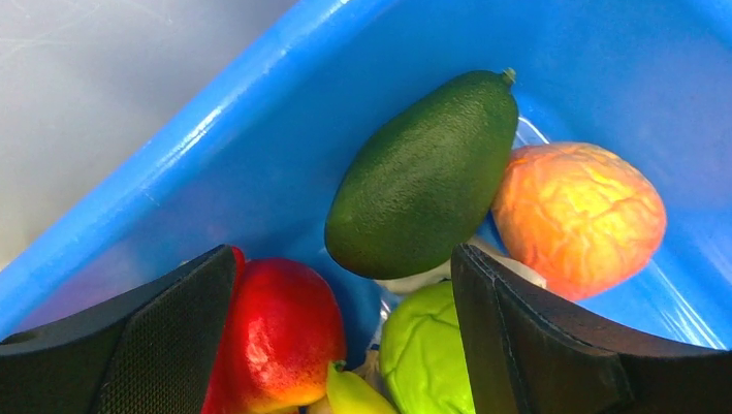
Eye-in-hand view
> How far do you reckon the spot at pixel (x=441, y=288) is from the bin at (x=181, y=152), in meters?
About 0.112 m
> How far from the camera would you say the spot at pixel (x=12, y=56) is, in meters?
About 0.133 m
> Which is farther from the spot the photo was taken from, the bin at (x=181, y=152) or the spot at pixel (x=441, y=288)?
The spot at pixel (x=441, y=288)
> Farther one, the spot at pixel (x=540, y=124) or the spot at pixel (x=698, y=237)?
The spot at pixel (x=540, y=124)
